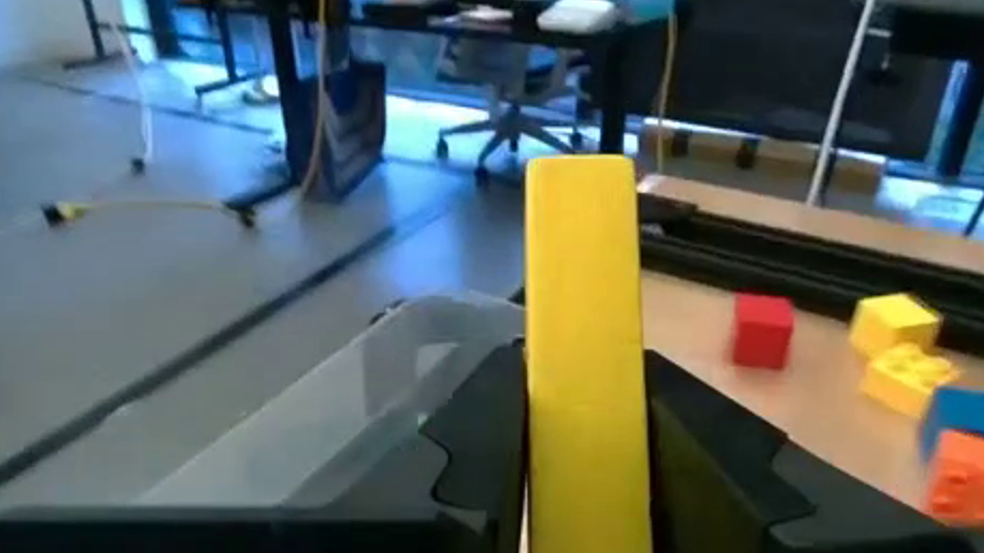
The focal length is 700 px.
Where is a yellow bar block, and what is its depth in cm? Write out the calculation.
Pixel: (584, 339)
Opposite edges: (531, 398), (644, 396)
Apparent size = √((644 - 531)² + (398 - 396)²) = 113 px
Physical size ≈ 1.4 cm
Depth = focal length · physical size / apparent size = 700 · 1.4 / 113 = 8.7 cm
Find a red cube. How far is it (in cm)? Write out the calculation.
Pixel: (766, 314)
Opposite edges: (759, 368), (766, 295)
Apparent size = √((766 - 759)² + (368 - 295)²) = 73 px
Physical size ≈ 4.1 cm
Depth = focal length · physical size / apparent size = 700 · 4.1 / 73 = 39.3 cm
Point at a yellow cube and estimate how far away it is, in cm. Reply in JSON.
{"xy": [895, 320], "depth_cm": 38.0}
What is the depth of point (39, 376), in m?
1.764
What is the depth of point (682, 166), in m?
3.100
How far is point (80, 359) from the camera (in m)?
1.829
